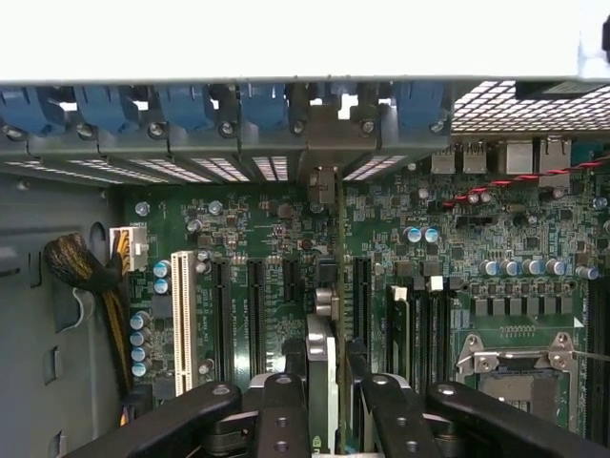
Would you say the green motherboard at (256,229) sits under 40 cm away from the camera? Yes.
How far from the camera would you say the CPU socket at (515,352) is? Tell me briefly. Estimated at 22.2 cm.
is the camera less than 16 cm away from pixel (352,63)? Yes.
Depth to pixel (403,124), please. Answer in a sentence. That's 10.6 cm.
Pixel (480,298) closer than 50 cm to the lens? Yes.
